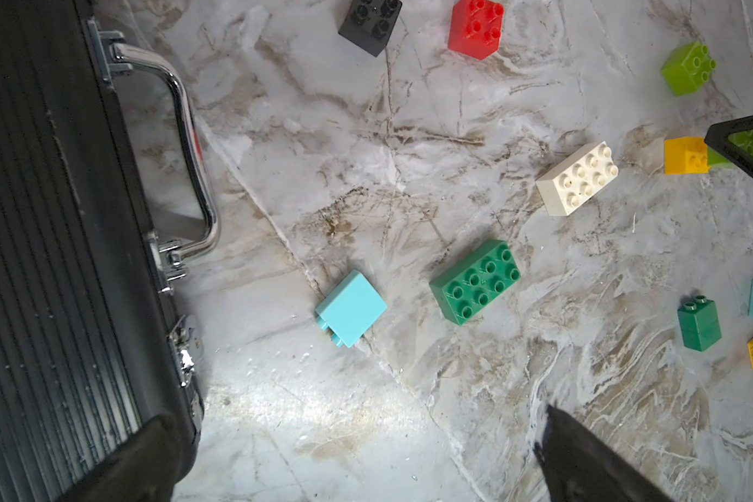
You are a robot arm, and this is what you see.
Along the gripper's pointing direction, the yellow brick located at (683, 151) lies ahead of the fingertips by 10.7 inches.
Moving straight along its axis, the tool tip reaches the level of the black case located at (7, 317) after 2.3 inches.
From the hand's current position, the yellow brick located at (683, 151) is to the right.
